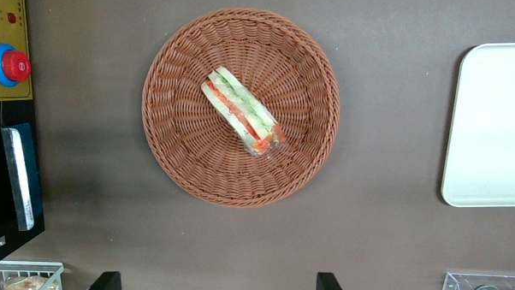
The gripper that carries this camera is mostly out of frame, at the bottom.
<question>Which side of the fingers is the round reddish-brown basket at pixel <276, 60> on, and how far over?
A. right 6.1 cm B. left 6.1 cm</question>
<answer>A. right 6.1 cm</answer>
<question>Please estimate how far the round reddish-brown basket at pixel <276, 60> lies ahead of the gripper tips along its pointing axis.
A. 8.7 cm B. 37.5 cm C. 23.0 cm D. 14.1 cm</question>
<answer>B. 37.5 cm</answer>
